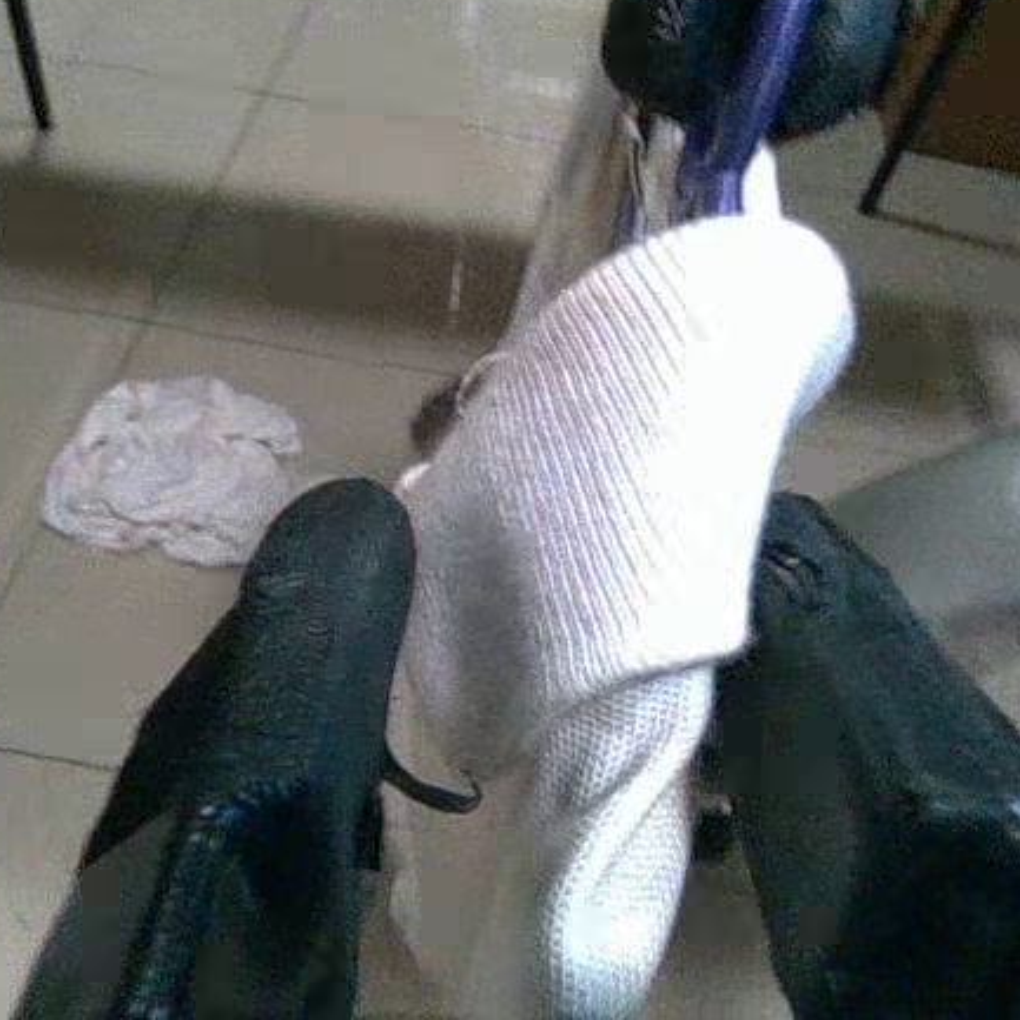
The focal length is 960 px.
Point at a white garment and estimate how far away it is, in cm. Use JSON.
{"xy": [168, 465], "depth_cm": 97.7}
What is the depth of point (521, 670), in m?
0.081
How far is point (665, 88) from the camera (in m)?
0.098
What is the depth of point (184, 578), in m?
0.935
